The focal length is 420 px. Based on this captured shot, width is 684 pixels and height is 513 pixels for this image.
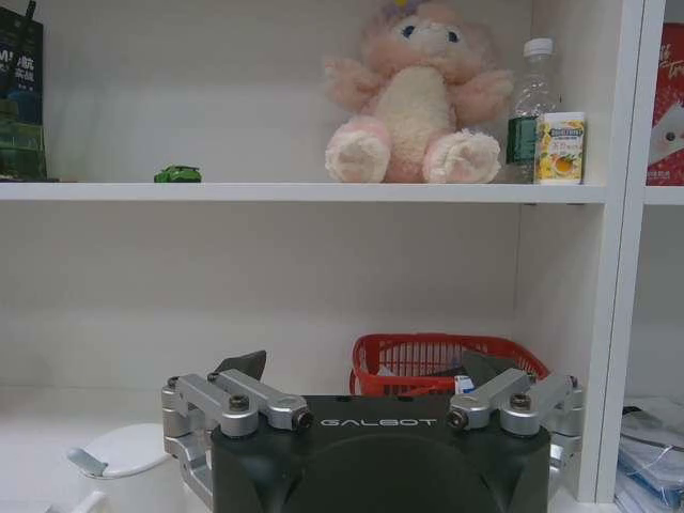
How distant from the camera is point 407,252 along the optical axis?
67.8 cm

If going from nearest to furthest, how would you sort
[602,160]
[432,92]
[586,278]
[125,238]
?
[602,160], [586,278], [432,92], [125,238]

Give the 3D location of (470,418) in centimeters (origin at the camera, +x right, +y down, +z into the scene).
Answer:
(3.8, 4.6, 12.4)

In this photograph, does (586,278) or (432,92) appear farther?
(432,92)

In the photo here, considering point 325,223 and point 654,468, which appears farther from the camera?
point 325,223

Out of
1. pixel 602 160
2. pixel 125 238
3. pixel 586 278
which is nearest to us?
pixel 602 160

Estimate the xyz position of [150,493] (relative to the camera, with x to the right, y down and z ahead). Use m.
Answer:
(-0.174, 0.208, 0.376)

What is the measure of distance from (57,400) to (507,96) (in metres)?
0.83

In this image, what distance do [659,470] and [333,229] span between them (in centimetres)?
51.0

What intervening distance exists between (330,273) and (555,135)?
1.238ft

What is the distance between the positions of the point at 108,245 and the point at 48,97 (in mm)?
255

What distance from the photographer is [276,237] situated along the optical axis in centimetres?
68.8

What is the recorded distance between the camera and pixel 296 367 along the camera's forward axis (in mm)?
714

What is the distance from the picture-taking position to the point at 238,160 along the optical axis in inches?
26.53

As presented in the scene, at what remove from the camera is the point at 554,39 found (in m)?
0.54

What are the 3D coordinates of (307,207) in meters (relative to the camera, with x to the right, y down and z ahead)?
(-0.058, -0.088, 0.680)

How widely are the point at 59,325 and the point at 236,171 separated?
42.1cm

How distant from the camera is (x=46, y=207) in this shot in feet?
2.32

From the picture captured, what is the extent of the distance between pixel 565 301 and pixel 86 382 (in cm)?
78.3

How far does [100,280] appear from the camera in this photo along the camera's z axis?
71.8 centimetres

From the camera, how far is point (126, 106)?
2.212ft

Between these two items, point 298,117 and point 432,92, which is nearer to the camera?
point 432,92

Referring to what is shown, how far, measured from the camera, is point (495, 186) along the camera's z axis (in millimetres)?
424
